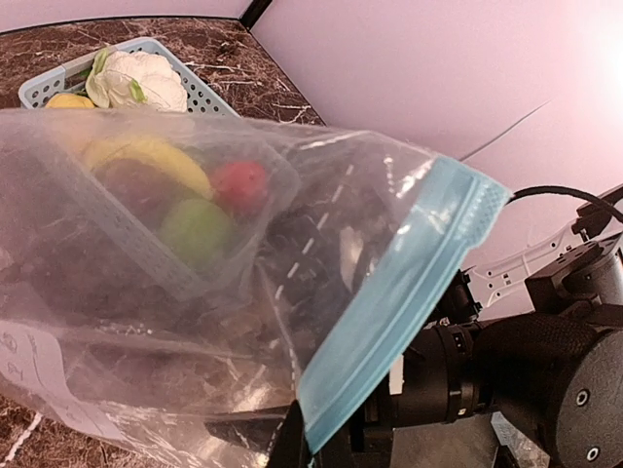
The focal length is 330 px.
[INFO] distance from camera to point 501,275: 42.2 cm
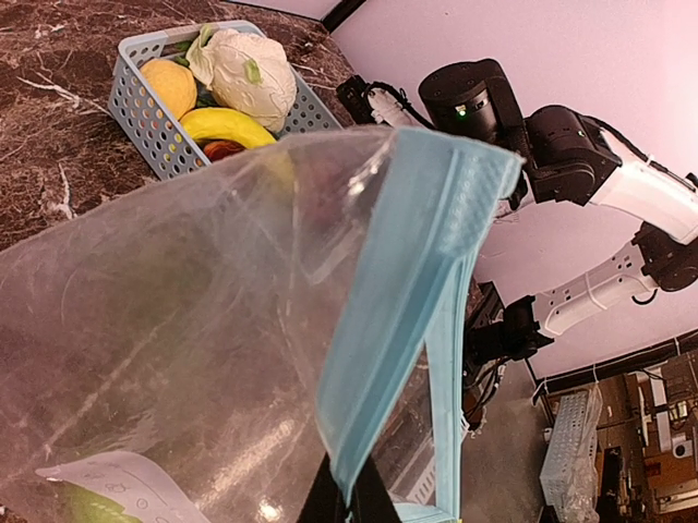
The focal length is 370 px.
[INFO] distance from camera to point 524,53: 59.3 cm
